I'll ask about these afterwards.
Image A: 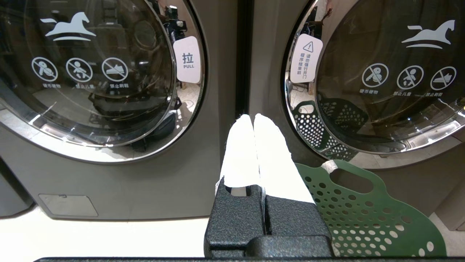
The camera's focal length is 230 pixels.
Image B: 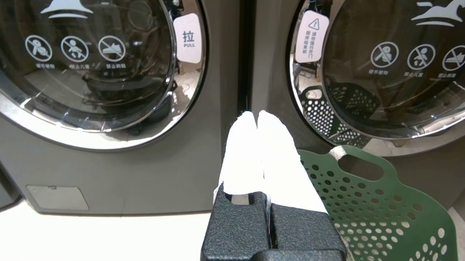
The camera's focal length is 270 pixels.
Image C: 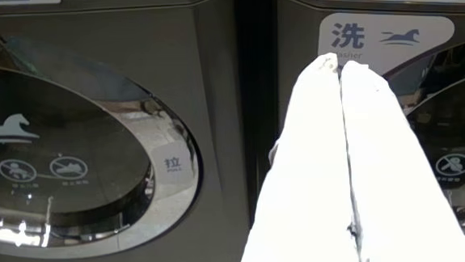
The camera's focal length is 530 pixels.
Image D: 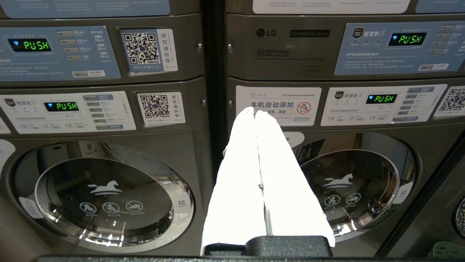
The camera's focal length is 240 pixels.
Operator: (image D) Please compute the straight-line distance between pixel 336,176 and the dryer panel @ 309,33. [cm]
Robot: 46.7 cm.
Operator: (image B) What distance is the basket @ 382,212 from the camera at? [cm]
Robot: 66.9 cm.
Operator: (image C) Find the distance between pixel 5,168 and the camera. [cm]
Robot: 83.6 cm.
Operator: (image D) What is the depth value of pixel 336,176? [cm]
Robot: 74.6 cm.
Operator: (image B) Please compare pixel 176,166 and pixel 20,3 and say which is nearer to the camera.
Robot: Pixel 20,3.
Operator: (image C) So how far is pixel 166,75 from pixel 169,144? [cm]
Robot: 13.8 cm.
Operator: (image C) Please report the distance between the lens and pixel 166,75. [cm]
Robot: 67.1 cm.
